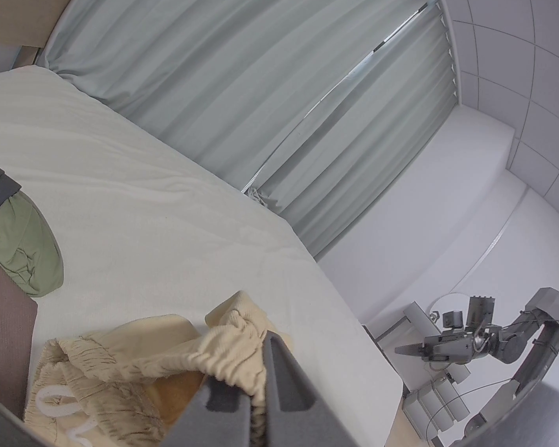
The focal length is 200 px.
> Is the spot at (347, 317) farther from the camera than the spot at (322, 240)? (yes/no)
no
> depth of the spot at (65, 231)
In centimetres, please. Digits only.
21.1
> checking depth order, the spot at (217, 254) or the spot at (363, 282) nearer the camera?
spot at (217, 254)
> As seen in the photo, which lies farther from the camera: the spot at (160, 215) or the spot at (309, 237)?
spot at (309, 237)
